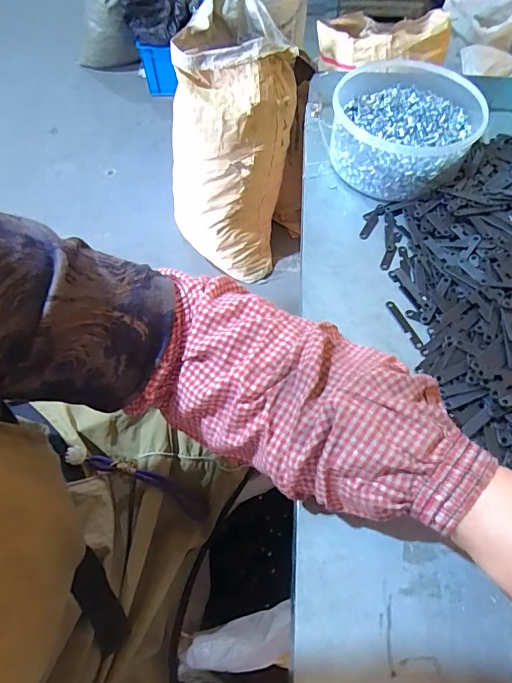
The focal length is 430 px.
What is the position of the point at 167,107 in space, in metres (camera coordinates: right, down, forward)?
(-0.385, -1.018, 1.877)

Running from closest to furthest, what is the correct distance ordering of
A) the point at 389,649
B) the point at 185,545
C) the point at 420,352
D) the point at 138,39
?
the point at 389,649 → the point at 420,352 → the point at 185,545 → the point at 138,39

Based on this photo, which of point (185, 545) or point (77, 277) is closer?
point (77, 277)

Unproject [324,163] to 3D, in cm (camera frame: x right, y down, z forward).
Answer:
(7.8, -20.4, 49.2)

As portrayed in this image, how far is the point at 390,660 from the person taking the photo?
261 mm

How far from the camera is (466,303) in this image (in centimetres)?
37.4

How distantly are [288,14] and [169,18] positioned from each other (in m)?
0.65

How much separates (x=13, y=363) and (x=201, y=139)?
3.469ft

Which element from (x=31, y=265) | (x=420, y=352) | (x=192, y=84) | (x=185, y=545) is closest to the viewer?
(x=31, y=265)

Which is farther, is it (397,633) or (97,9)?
(97,9)

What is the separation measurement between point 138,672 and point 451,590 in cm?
34.3

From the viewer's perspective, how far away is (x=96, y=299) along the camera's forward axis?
256 mm

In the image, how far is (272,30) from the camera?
1.22 meters

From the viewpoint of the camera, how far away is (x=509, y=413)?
32.3 cm

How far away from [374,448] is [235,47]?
42.60 inches

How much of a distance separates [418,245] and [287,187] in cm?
118.7

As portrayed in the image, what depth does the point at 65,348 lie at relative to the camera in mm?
247

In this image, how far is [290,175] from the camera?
59.68 inches

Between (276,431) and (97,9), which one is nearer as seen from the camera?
(276,431)

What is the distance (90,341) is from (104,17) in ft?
7.13

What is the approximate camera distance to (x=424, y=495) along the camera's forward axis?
0.775 ft

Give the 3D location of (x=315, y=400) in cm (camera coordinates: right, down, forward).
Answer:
(3.6, 3.6, 26.3)

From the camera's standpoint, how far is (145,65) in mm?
1911
